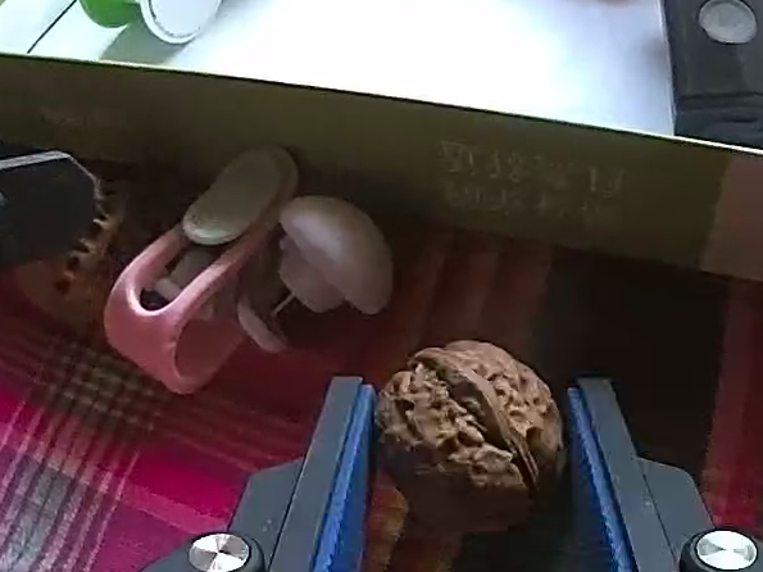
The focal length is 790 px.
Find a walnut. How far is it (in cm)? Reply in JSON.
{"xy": [469, 429], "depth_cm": 10.9}
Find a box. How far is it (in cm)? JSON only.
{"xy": [435, 46], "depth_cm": 20.3}
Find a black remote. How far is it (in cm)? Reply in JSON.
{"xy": [726, 40], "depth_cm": 16.0}
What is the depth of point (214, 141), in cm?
16.2
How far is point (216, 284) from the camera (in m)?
0.139
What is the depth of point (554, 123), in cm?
13.1
